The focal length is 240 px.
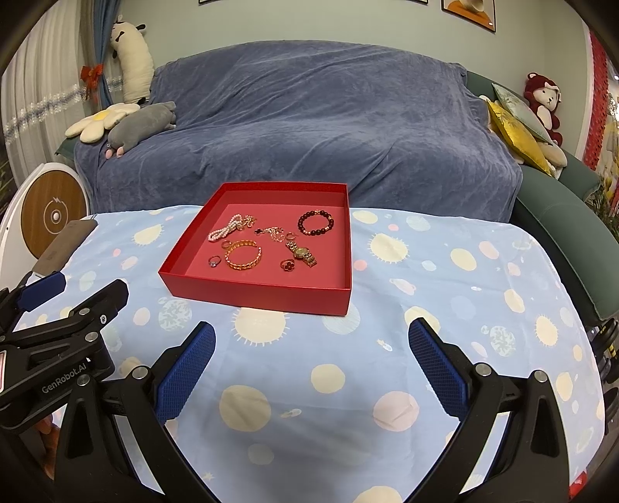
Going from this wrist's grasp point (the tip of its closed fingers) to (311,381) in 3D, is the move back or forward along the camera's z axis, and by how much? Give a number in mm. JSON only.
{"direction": "forward", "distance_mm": 88}

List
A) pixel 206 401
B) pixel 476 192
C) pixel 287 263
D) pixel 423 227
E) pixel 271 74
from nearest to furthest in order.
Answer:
pixel 206 401 → pixel 287 263 → pixel 423 227 → pixel 476 192 → pixel 271 74

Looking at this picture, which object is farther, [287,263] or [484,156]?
[484,156]

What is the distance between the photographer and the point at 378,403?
0.196 meters

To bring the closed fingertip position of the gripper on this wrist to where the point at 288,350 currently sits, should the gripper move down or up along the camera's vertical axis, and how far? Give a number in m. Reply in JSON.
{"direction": "down", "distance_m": 0.071}

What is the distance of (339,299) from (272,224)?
20.8 centimetres

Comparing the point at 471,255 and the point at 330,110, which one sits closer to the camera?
the point at 471,255

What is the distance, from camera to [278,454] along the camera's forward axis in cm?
15.7

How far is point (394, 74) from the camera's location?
0.993m

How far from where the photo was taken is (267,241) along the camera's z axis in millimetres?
375

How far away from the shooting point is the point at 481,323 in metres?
0.253

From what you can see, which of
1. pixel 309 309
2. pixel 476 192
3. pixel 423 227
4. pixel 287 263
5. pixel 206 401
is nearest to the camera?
pixel 206 401

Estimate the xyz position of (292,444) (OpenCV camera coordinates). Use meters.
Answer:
(-0.016, 0.178, 0.166)

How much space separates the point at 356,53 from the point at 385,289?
1.360m

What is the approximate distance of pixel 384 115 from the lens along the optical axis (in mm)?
976

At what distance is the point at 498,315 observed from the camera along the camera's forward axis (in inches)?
10.17

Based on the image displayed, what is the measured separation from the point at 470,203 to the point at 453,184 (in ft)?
0.378

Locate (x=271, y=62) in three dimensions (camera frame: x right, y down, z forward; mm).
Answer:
(-206, -1012, 971)

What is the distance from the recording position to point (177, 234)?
1.280 ft

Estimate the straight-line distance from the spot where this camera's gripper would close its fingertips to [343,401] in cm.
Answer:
13.6

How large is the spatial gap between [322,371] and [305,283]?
0.399ft

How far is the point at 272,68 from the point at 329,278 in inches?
47.36

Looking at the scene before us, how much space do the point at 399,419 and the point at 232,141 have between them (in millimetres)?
944

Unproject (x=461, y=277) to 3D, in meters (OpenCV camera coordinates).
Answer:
(0.235, 0.041, 0.315)

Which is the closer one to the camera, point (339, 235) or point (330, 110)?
point (339, 235)

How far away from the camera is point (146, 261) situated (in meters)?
0.337

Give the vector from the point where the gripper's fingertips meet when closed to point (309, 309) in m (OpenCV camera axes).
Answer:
(-0.001, 0.030, 0.140)
